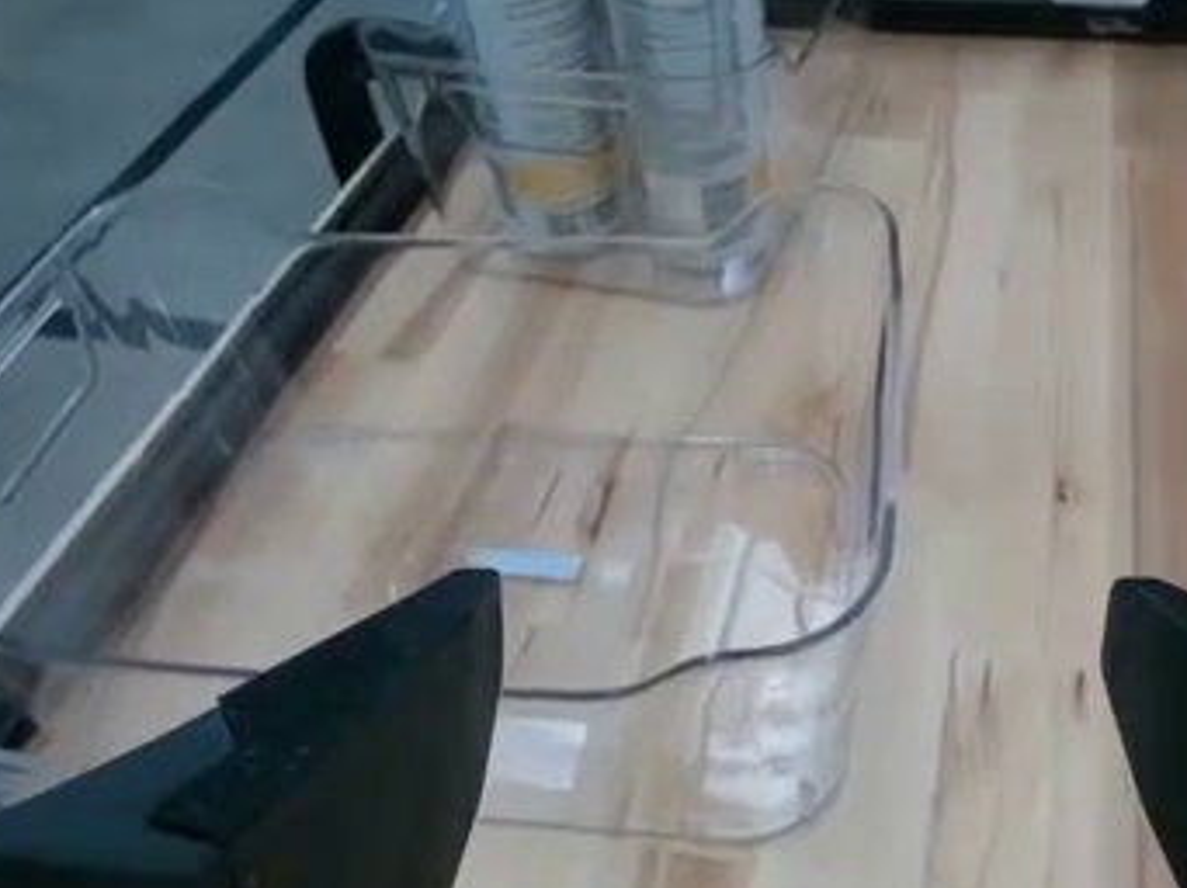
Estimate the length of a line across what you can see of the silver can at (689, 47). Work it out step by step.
Real size ≈ 5.5 cm
Endpoints: (618, 57), (766, 37)
Size in pixels = √((766 − 618)² + (57 − 37)²) = 149 px
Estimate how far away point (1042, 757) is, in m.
0.315
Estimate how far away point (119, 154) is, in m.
2.290
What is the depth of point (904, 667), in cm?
34.0
